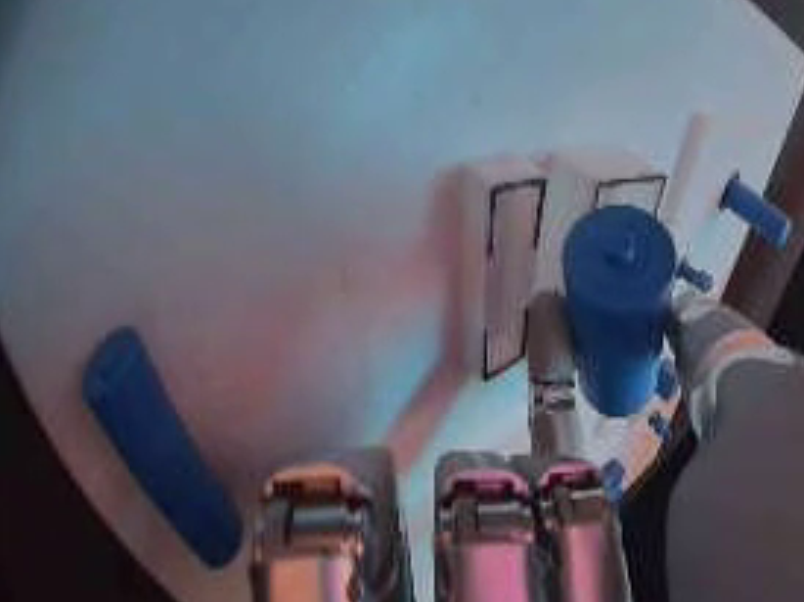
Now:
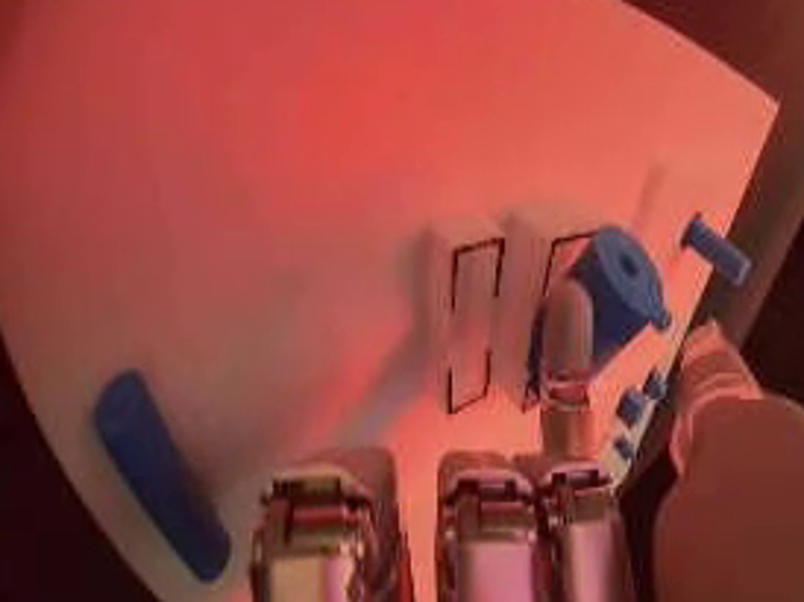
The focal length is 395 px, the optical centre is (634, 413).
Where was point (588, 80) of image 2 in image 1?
[630, 16]
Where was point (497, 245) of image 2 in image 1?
[538, 186]
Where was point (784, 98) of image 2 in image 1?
out of view
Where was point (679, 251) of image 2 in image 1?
[718, 208]
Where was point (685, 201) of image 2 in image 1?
[725, 156]
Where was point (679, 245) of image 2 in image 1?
[719, 202]
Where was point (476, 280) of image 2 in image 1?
[515, 225]
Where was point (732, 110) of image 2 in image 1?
[770, 62]
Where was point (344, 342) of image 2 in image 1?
[367, 296]
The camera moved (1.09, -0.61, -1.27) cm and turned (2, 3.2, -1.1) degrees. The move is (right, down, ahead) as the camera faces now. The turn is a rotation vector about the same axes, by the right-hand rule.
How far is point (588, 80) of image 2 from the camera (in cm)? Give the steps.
Match in image 1: (630, 16)
Lens distortion: too large to triangulate
Depth by eye ≈ 12.1 cm
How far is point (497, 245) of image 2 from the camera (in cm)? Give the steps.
Match in image 1: (538, 186)
Lens distortion: too large to triangulate
Depth by eye ≈ 11.4 cm
